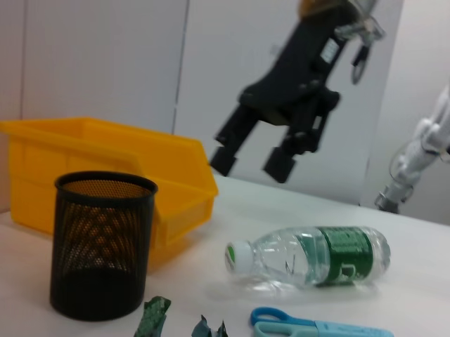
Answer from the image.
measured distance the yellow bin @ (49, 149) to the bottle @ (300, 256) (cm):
27.8
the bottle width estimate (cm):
5.6
